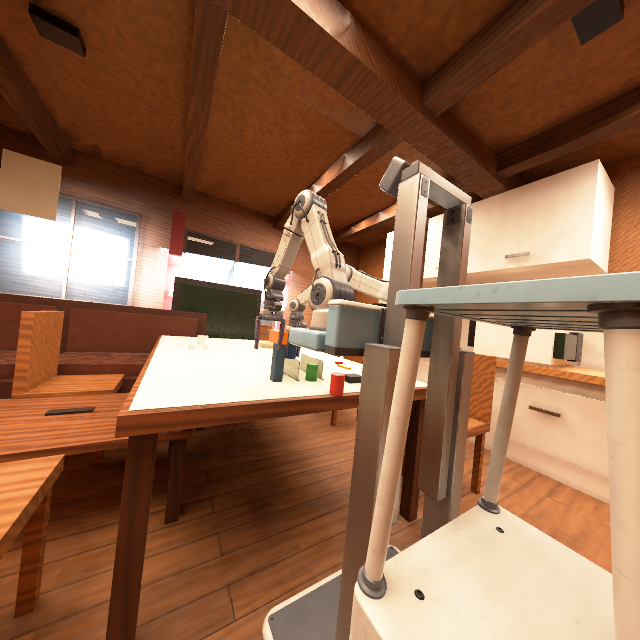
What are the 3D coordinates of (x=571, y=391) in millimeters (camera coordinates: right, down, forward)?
(2022, 575, 1918)

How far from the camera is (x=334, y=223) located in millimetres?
4556

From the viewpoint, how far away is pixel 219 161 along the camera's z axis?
10.005 feet

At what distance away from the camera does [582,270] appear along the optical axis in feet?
7.618

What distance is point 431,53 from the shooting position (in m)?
1.641

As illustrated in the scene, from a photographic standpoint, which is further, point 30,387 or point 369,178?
point 369,178

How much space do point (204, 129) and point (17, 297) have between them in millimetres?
2215

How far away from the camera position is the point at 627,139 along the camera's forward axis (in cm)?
214.1

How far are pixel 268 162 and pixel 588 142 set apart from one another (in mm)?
3061

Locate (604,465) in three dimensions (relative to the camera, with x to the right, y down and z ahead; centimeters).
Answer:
(206.1, 105.4, 172.9)

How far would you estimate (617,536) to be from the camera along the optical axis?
20.3 cm

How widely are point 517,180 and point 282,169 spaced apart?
275.9cm

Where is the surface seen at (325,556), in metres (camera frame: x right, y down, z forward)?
(0.026, 1.100, 1.110)

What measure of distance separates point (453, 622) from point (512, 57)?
2.495 meters

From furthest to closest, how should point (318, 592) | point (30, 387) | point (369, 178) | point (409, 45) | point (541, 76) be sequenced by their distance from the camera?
point (369, 178)
point (541, 76)
point (409, 45)
point (30, 387)
point (318, 592)

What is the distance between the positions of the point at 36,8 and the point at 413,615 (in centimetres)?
347.5

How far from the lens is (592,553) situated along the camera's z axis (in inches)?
50.32

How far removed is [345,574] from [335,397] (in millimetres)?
515

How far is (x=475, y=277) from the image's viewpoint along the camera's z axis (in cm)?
300.0

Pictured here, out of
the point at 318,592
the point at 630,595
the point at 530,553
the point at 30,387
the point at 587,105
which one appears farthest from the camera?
the point at 587,105

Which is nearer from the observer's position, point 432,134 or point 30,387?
point 30,387

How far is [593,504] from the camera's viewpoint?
1.689 meters

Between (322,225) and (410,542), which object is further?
(410,542)
